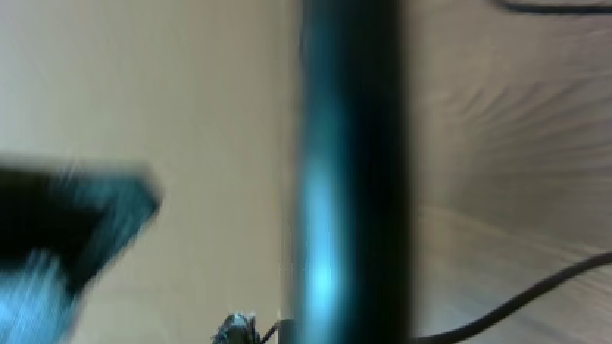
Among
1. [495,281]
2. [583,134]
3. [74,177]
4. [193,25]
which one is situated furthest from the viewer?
[193,25]

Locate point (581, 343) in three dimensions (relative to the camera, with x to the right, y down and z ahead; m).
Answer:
(0.202, 0.126, 0.365)

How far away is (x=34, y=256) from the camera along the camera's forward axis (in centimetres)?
17.4

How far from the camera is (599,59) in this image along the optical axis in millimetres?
340

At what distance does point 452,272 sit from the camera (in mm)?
487

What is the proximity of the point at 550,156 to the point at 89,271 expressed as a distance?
1.120 feet

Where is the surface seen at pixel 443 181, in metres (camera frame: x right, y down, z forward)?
(0.137, 0.009, 0.491)

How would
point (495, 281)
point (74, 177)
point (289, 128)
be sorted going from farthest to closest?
point (289, 128) → point (495, 281) → point (74, 177)

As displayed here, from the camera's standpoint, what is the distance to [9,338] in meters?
0.114

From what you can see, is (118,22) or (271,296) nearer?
(118,22)

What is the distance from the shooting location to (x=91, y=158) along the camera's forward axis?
0.779m

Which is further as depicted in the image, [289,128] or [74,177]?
[289,128]

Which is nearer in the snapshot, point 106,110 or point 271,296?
point 106,110

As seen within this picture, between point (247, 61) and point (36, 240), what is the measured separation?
0.733m

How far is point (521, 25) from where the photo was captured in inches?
15.63

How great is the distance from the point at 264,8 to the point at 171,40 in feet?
0.596

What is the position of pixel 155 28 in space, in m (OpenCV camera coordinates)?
(-0.256, -0.244, 0.790)

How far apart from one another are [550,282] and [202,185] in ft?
2.032

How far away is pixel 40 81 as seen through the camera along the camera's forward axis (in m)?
0.727

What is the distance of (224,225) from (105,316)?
26.6 cm

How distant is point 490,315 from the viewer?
0.444 m

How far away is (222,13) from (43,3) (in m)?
0.290

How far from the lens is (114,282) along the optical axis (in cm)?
82.6
